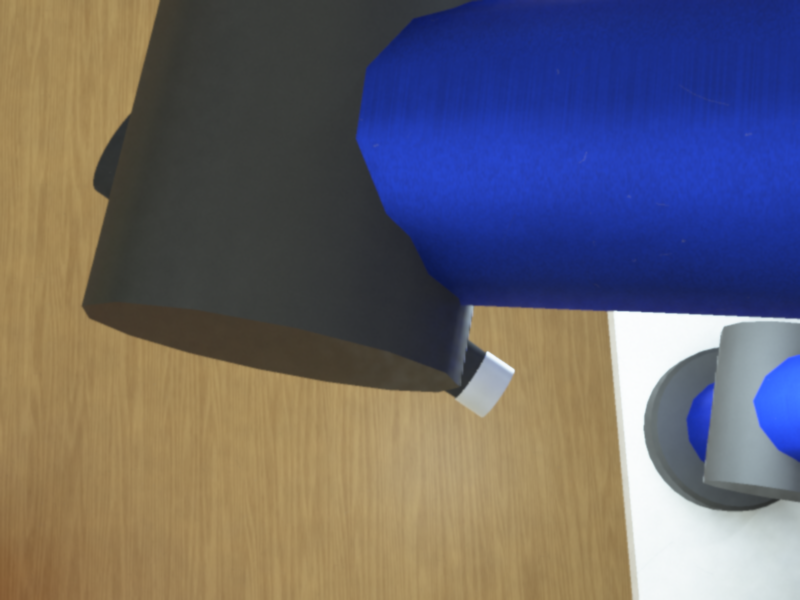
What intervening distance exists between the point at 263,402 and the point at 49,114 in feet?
2.07

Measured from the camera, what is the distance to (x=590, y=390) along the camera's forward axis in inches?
62.63

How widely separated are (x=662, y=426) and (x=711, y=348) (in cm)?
8.0

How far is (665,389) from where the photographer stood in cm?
80.5

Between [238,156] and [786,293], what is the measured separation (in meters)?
0.12

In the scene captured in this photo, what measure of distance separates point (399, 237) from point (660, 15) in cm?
7.6

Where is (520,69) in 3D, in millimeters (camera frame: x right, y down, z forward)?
(27, -51, 215)

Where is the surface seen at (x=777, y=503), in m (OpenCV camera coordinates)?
(0.318, 0.171, 0.820)

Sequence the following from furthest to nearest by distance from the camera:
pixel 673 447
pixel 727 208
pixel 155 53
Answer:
pixel 673 447 > pixel 155 53 > pixel 727 208

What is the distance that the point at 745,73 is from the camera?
7.68 inches

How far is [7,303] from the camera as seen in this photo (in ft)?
5.33

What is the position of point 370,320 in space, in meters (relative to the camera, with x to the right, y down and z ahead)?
(-0.007, 0.005, 0.224)

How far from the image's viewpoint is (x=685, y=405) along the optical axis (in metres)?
0.80

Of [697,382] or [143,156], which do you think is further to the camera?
[697,382]

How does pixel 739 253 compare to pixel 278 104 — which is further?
pixel 278 104

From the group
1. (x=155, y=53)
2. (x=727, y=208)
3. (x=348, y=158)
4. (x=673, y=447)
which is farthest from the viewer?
(x=673, y=447)

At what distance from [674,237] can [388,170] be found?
0.217 ft

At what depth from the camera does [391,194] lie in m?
0.23

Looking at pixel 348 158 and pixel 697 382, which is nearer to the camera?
pixel 348 158

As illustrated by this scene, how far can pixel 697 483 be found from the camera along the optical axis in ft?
2.59

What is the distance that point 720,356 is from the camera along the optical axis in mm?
696

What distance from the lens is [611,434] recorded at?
5.171 feet

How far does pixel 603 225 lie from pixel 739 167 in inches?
1.19
